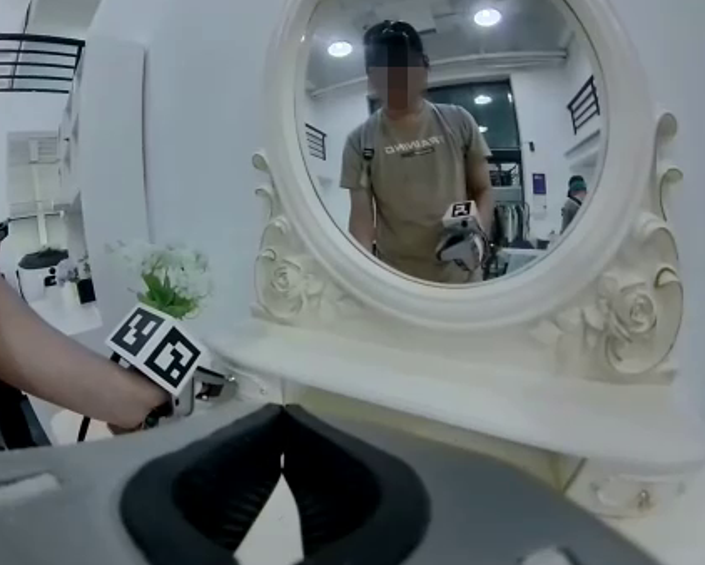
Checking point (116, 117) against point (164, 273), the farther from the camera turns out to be point (116, 117).
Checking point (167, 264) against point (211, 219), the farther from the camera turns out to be point (211, 219).
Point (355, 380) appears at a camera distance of 31.4 cm.
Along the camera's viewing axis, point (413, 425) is 34.3 cm out.
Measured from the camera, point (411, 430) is 34.1 cm away.
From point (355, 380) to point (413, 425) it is 12.1 cm.
